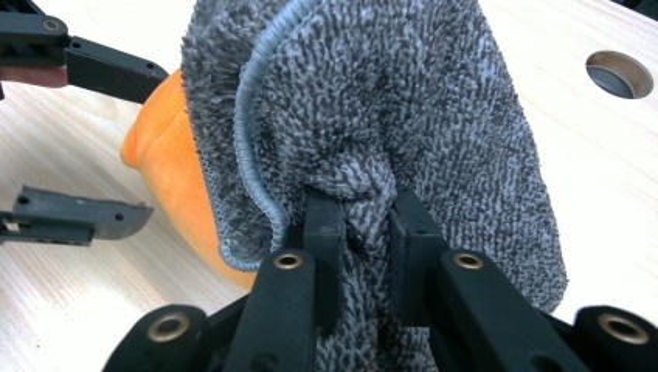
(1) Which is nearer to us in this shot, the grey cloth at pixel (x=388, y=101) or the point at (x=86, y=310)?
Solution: the grey cloth at pixel (x=388, y=101)
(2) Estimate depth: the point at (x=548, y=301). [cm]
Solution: about 11.7 cm
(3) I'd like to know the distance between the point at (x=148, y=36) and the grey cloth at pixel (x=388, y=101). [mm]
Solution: about 247 mm
